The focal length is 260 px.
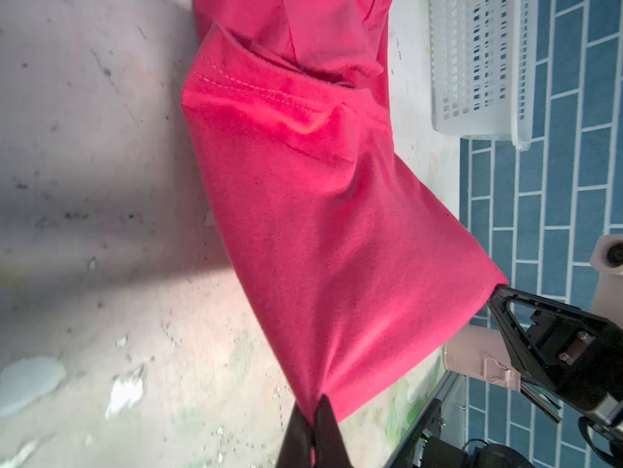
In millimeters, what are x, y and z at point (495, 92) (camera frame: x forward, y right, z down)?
(358, 243, -172)

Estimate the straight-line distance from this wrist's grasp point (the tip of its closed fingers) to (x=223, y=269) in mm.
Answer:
95

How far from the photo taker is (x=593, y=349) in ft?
0.622

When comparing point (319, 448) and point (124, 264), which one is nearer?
point (319, 448)

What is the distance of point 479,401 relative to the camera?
0.599m

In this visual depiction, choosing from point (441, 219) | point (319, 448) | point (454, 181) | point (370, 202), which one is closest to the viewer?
point (319, 448)

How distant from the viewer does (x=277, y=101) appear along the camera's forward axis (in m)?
0.155

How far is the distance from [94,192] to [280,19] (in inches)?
5.37

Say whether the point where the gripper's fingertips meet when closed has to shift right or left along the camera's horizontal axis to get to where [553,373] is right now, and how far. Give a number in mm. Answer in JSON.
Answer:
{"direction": "right", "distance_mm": 190}

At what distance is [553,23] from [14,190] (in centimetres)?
73.2

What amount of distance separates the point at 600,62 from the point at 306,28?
57.3cm

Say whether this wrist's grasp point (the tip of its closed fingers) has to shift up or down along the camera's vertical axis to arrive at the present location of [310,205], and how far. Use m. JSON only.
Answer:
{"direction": "up", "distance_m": 0.071}

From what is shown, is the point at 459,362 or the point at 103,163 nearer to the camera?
the point at 103,163

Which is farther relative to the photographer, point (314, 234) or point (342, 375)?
point (314, 234)

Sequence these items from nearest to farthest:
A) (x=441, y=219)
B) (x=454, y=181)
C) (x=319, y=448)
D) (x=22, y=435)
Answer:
(x=319, y=448)
(x=22, y=435)
(x=441, y=219)
(x=454, y=181)

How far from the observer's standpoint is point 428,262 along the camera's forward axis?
0.549 ft

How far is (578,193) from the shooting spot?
485 mm

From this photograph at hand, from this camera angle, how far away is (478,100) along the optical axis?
1.230 ft

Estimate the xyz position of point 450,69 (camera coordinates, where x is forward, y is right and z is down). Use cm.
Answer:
(39.9, 20.3, -22.3)

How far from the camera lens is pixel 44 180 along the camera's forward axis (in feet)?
0.343

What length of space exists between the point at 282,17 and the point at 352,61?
0.218 ft

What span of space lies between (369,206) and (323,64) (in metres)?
0.099

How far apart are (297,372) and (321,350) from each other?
0.014 meters

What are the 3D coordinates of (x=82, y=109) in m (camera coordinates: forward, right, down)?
(0.114, -0.097, -0.049)

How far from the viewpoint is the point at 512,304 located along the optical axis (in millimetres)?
218

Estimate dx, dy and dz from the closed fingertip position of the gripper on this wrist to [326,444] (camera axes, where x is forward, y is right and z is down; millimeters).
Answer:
(-25, 5, -6)

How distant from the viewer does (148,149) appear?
131mm
